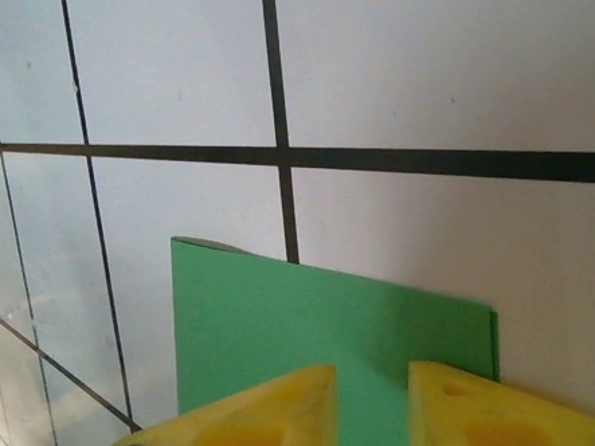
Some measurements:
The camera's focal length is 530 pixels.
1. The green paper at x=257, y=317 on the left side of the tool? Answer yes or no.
Yes.
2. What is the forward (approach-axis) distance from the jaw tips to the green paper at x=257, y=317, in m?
About 0.030m, forward only.
